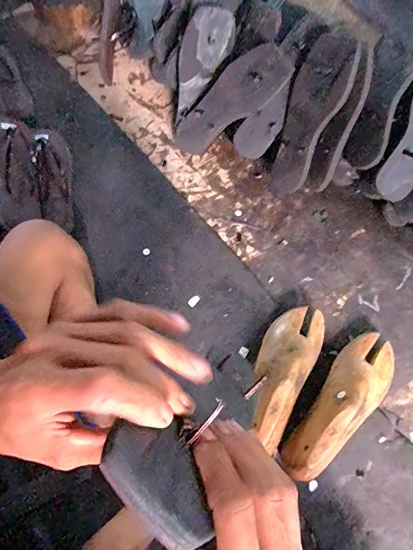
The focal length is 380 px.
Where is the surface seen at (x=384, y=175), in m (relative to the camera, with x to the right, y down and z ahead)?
(0.283, -0.158, 0.593)

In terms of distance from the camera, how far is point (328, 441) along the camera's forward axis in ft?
1.49

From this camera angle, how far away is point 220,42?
649 millimetres

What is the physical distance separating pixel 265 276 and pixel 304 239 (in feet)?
0.34

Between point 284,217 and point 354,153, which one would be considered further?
point 284,217

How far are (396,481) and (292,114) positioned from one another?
1.839 feet

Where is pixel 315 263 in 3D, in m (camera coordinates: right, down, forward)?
(0.186, -0.020, 0.639)

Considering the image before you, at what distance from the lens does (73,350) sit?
212mm

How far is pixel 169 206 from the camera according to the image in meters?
0.69

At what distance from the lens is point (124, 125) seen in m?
0.75

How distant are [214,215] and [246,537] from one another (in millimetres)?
547

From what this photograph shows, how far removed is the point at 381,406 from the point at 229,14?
68.9 centimetres

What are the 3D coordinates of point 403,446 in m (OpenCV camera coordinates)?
(0.271, 0.236, 0.518)

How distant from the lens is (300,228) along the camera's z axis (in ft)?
2.19

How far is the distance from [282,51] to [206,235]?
31.5 cm

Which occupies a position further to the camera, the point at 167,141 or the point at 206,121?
the point at 167,141

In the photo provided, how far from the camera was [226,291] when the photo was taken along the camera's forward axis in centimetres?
60.9

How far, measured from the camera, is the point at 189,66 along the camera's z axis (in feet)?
2.17

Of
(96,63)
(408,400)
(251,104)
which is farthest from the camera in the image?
(96,63)

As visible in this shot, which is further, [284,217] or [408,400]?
[284,217]

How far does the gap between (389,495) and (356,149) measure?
0.50 m

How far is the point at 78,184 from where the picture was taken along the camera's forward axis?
0.68 meters

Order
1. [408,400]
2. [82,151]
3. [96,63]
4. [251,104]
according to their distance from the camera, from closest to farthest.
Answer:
1. [408,400]
2. [251,104]
3. [82,151]
4. [96,63]
